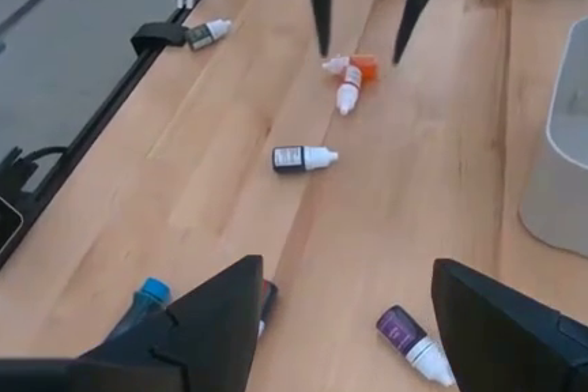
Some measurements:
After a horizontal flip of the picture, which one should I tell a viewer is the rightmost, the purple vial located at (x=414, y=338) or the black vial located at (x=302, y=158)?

the black vial

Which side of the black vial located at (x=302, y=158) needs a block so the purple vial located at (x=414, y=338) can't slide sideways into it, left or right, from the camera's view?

right

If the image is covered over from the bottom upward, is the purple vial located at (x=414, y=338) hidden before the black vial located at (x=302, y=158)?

yes

